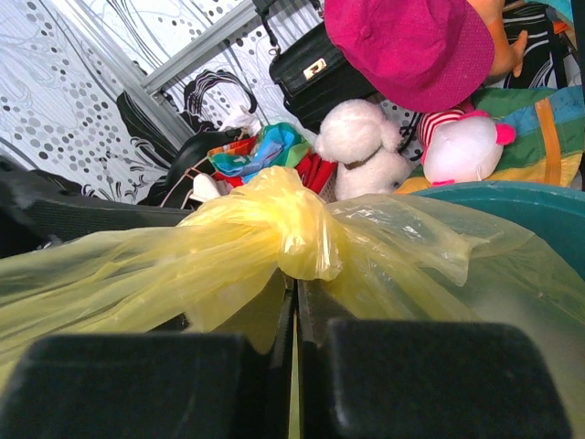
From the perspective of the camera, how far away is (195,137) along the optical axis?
0.75 metres

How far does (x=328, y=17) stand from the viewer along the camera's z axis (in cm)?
47.2

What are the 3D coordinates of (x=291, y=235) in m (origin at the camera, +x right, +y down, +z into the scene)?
(-0.001, 0.004, 0.123)

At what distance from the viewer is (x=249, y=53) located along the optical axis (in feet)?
2.29

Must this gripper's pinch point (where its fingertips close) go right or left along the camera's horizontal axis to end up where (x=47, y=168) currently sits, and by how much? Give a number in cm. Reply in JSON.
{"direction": "left", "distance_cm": 45.6}

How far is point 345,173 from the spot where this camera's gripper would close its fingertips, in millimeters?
531

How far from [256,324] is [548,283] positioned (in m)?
0.19

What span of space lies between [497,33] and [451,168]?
192 millimetres

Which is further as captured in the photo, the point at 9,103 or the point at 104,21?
the point at 104,21

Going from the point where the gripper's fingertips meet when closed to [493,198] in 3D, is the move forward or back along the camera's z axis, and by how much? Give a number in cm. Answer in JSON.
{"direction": "forward", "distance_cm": 6.8}

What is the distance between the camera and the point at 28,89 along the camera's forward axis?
64.5 cm

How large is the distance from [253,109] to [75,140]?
36.8 cm

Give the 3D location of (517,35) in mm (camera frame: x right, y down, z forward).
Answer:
(348, -294, 545)

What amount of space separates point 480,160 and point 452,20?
193mm

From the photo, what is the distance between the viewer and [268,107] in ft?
2.55

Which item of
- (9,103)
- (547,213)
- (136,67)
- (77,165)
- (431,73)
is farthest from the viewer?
(136,67)

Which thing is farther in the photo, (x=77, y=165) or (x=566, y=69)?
(x=77, y=165)

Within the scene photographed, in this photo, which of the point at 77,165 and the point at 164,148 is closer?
the point at 77,165

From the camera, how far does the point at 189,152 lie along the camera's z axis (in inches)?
29.30

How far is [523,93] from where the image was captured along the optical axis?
54.0cm

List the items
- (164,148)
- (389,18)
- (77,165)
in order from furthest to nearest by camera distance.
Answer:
(164,148)
(77,165)
(389,18)

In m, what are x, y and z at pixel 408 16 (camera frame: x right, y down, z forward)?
(0.142, -0.258, 0.435)

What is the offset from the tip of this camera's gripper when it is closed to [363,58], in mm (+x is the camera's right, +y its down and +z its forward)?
(94, -242, 326)

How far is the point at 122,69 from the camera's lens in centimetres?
78.2

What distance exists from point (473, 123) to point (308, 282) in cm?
52.0

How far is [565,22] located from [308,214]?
0.43m

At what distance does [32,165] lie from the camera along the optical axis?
2.064 ft
